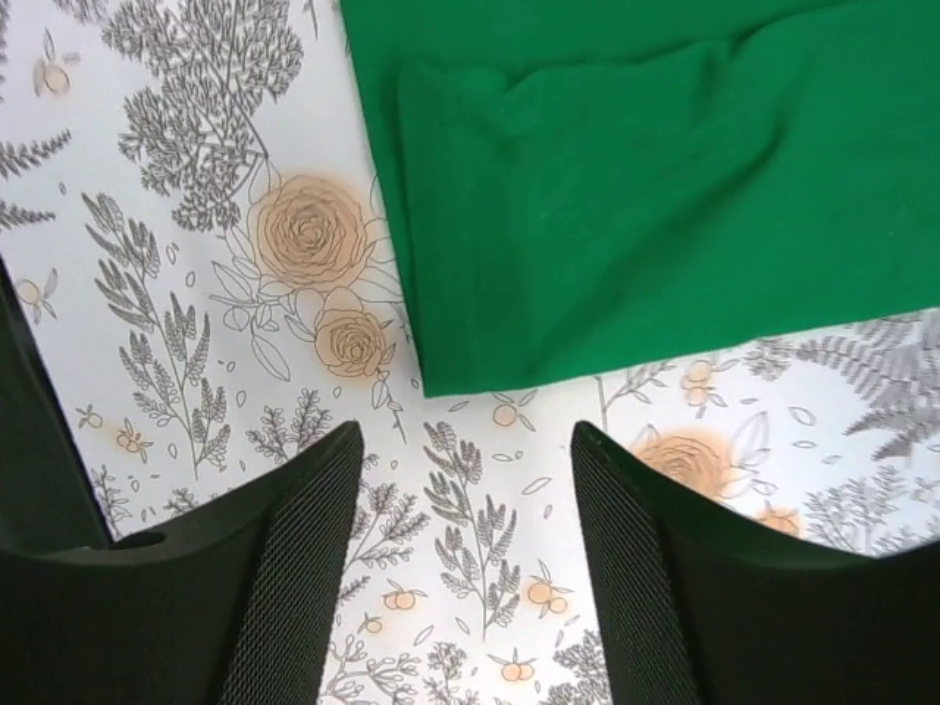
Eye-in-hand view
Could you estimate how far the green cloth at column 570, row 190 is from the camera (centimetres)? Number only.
19.0
